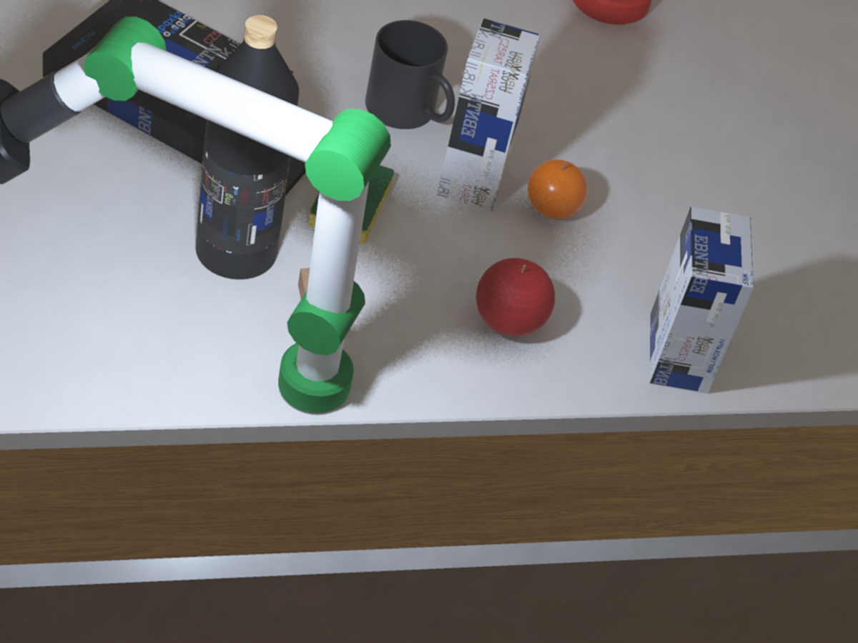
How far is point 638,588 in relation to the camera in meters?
1.485

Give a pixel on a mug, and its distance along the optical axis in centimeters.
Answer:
(412, 83), 205.1 centimeters

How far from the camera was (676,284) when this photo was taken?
184.7cm

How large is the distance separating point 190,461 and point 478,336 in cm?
99.7

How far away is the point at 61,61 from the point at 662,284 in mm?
719

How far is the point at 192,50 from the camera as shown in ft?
6.834

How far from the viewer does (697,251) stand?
1803mm

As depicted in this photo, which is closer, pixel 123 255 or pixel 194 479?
pixel 123 255

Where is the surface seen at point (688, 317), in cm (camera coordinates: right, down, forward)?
(26.2, -0.4, 182.3)

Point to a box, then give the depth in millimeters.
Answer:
[487,113], 1935 millimeters

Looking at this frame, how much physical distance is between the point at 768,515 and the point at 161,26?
4.399 ft

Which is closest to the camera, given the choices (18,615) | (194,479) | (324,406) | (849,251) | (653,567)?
(18,615)

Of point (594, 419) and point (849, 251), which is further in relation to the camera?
point (849, 251)

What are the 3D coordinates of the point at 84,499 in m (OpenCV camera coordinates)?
(-0.518, 0.268, 2.716)

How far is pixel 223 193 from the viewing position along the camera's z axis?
1820mm

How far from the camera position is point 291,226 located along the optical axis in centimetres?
197.4

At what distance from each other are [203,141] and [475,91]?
0.310 meters

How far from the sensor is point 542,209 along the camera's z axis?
6.619 ft

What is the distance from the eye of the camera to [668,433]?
2.978m
